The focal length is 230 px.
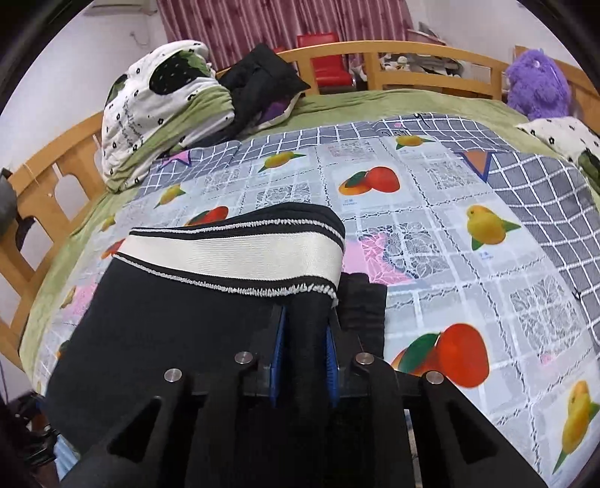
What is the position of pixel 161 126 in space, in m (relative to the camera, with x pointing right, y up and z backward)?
(-0.435, 0.396, -0.527)

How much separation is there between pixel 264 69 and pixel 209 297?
747 mm

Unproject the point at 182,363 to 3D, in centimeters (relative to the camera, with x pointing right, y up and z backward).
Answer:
(-7.5, -6.7, -11.7)

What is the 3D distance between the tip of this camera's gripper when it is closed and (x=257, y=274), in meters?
0.04

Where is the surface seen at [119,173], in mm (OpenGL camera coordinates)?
(-692, 309, -617)

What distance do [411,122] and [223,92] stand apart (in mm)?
535

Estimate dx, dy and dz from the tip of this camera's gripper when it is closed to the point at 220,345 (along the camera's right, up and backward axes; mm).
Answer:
(-49, -15, 9)

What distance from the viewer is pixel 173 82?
1.476ft

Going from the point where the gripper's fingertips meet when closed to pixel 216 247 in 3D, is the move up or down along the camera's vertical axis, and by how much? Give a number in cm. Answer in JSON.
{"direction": "up", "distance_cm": 4.2}

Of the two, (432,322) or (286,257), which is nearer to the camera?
(286,257)

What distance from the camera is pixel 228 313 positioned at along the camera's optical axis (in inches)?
5.10

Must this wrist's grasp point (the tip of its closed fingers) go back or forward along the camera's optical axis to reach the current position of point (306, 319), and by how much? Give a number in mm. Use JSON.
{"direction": "back", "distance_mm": 26}

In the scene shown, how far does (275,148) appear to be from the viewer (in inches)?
18.13

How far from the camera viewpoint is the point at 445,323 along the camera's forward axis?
149 mm

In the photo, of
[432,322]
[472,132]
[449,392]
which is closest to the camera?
[449,392]

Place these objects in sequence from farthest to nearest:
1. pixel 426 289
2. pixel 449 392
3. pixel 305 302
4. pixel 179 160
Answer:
1. pixel 179 160
2. pixel 426 289
3. pixel 305 302
4. pixel 449 392

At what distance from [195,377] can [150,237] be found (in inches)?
8.03

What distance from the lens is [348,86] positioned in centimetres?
131.5

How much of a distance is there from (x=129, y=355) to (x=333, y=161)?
14.48 inches

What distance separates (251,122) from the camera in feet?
1.94

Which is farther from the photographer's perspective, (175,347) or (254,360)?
(175,347)

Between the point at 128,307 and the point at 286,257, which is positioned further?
the point at 128,307

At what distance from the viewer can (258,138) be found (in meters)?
0.53

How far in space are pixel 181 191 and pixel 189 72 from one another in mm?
427

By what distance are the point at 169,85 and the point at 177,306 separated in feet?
2.25

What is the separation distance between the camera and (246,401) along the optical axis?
0.200ft

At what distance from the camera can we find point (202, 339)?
125 millimetres
